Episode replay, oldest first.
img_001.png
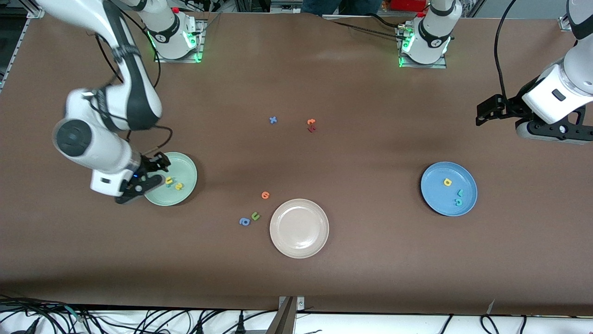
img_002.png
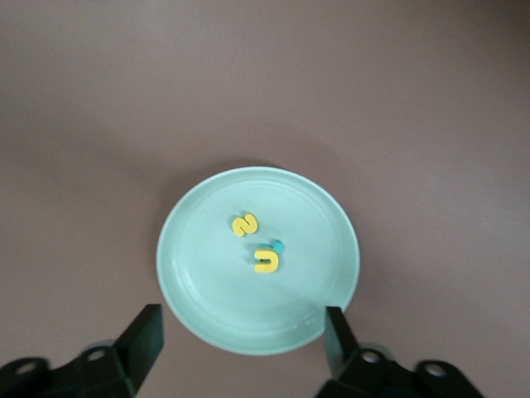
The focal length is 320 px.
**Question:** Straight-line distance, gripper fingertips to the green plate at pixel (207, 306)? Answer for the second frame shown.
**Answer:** 19.6 cm

